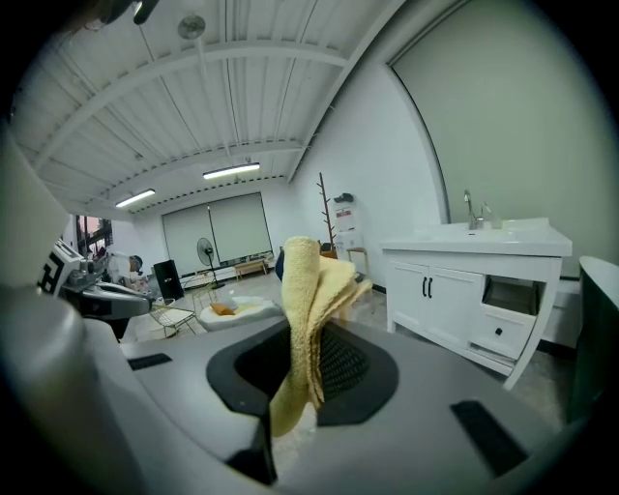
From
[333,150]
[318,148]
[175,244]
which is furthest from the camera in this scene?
[175,244]

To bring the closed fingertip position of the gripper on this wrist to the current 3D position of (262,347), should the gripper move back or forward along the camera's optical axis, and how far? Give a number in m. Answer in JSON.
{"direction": "back", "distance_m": 0.043}

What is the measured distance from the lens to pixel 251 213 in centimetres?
430.1

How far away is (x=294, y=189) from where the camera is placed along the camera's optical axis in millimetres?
4591

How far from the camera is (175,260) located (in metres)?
3.544

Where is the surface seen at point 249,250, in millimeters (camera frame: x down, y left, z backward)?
(227, 1869, -4309)

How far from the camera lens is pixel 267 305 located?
64.65 inches

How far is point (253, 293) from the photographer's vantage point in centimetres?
281.5

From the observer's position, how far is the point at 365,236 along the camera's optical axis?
1905 mm

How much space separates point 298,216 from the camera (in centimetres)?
463.3

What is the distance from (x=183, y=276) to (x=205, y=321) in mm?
3692

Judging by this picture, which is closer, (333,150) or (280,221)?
(333,150)

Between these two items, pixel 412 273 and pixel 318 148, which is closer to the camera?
pixel 412 273

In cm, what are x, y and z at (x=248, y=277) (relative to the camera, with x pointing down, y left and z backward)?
(102.2, 182.5, -408.2)

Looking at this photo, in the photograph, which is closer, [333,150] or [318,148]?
[333,150]

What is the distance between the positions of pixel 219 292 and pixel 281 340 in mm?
3902

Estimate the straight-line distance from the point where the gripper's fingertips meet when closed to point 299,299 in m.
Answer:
0.023

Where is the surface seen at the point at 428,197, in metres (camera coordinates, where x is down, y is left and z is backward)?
(-0.381, -0.989, -0.985)

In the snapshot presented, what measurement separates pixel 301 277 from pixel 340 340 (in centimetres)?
4.6

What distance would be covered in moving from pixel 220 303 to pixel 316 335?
2.132m

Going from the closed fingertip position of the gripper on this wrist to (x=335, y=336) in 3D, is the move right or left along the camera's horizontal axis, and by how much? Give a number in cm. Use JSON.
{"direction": "right", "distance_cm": 2.2}

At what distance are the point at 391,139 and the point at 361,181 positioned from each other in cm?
63.9

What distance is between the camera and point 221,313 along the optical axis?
54.22 inches

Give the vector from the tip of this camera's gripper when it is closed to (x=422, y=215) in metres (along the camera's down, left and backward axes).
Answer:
(-0.302, -0.989, -0.975)

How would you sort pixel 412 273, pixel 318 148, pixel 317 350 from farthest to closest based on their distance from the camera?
pixel 318 148 > pixel 412 273 > pixel 317 350

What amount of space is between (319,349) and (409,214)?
4.895 feet

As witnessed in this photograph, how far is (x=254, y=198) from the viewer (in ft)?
14.095
